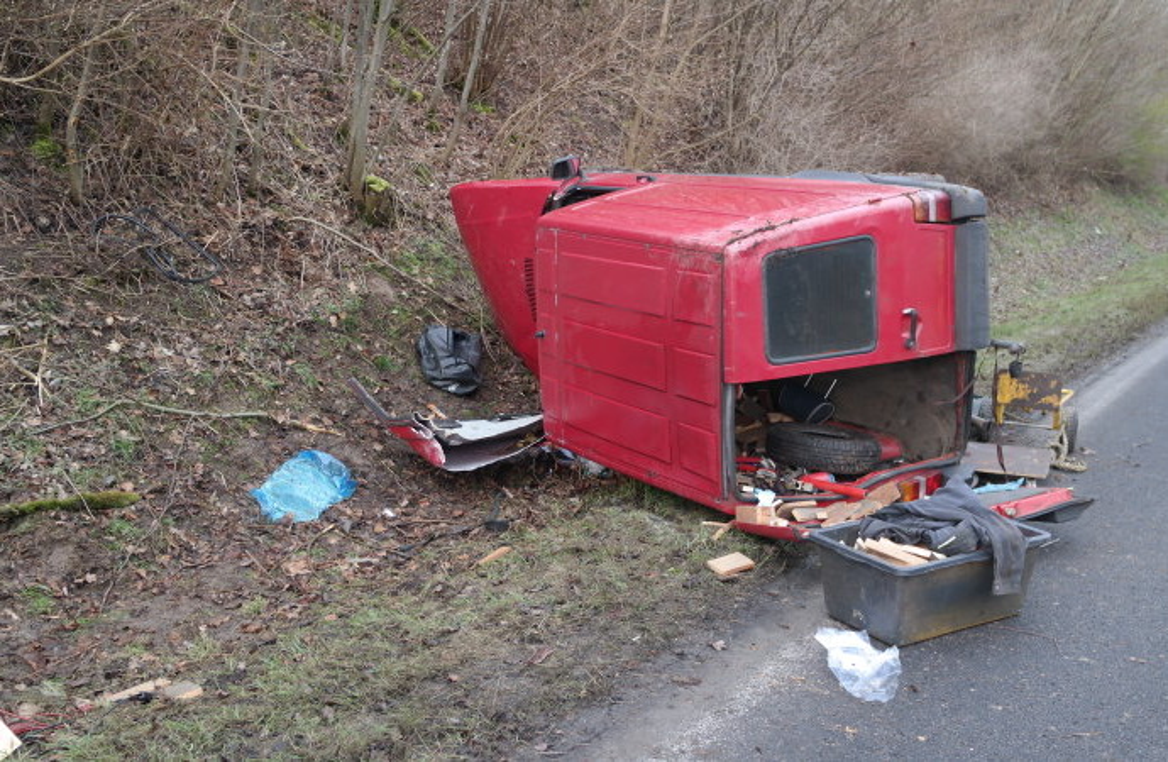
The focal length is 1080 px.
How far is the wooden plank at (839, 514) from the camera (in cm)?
635.9
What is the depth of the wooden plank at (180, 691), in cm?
477.7
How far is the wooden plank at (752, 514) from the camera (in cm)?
623.0
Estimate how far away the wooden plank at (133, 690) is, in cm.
485.2
